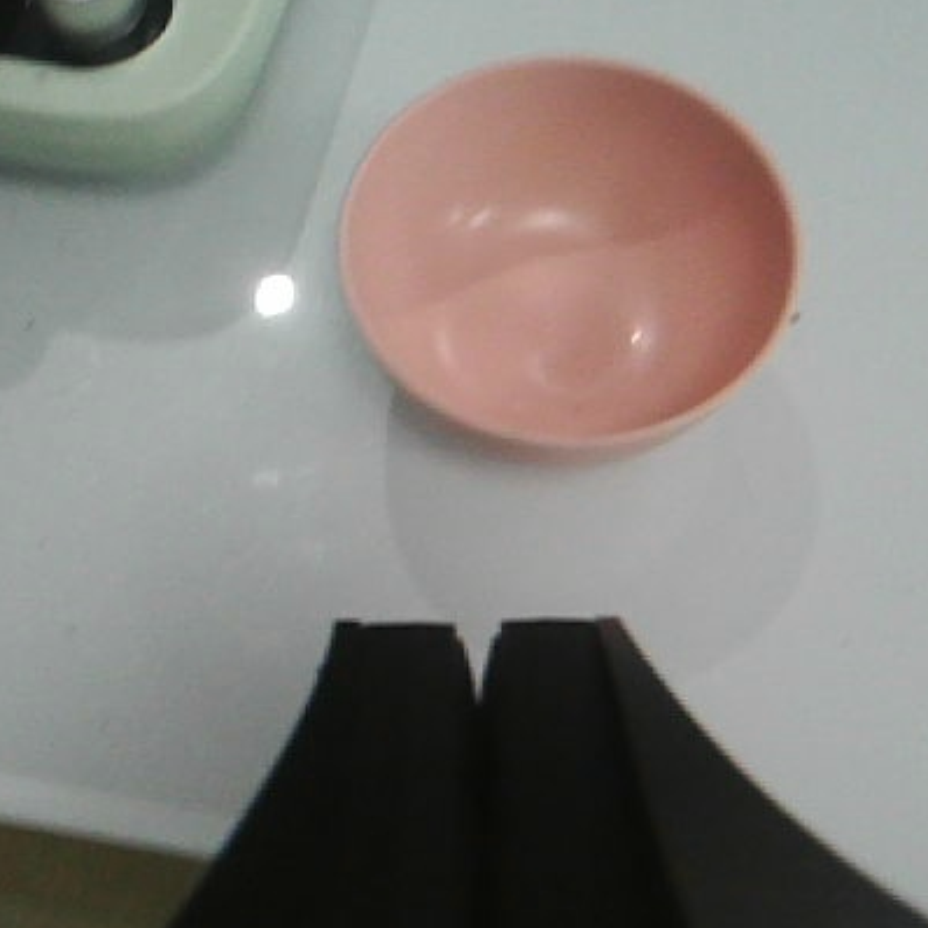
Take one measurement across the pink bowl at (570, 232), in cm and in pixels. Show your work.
True span ≈ 13.3 cm
Edge pixels: (341, 254), (796, 254)
Apparent span = 796 - 341 = 455 px
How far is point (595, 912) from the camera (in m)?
0.073
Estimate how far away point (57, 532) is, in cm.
35.4
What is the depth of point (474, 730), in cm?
9.4
